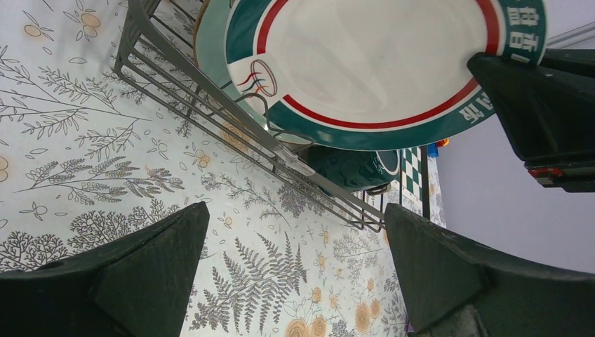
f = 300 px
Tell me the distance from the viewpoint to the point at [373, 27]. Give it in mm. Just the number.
195
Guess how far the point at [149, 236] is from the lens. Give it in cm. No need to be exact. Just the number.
10
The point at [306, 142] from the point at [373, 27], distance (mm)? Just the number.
132
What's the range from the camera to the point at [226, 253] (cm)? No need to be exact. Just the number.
30
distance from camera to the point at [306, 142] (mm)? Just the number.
303
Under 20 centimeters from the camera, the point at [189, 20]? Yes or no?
no
